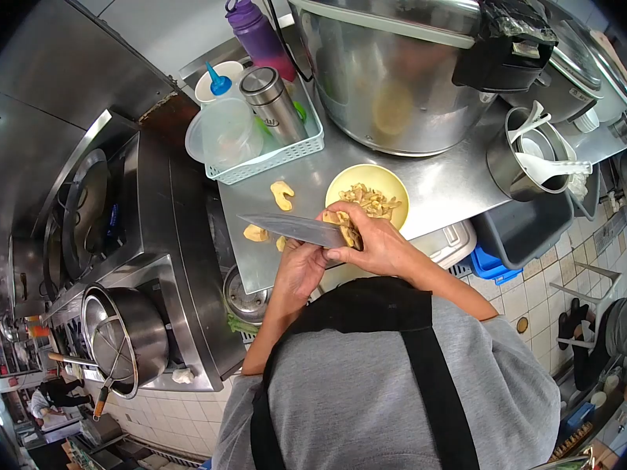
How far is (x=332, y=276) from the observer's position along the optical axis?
0.639m

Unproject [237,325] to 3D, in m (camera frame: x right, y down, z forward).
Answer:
(-0.269, 0.316, 0.773)

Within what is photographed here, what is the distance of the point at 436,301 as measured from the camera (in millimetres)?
237

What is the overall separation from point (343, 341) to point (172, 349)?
24.64 inches

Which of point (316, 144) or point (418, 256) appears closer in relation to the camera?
point (418, 256)

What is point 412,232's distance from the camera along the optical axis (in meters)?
0.463

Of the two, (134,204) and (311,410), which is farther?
(134,204)

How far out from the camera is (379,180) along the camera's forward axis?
1.525ft

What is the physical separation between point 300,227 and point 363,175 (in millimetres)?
231

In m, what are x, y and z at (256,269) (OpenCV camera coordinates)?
(-0.124, 0.074, 0.512)

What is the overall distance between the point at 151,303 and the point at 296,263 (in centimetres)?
54.8

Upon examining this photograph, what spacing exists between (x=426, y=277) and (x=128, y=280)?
0.827m

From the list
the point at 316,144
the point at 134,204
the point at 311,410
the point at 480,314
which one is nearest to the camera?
the point at 311,410

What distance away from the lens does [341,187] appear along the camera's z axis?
466mm

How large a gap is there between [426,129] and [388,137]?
82mm

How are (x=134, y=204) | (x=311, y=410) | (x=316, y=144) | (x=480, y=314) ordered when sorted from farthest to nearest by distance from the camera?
1. (x=134, y=204)
2. (x=316, y=144)
3. (x=480, y=314)
4. (x=311, y=410)

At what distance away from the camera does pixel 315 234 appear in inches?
12.15

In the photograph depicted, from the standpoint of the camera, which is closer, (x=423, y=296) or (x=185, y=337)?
(x=423, y=296)

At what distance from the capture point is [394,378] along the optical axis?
182mm

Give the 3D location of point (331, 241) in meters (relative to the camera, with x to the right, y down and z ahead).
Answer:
(0.024, 0.009, 0.320)

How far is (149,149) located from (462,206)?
888 millimetres

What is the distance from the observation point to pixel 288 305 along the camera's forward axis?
349mm

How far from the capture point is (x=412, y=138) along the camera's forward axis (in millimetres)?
434
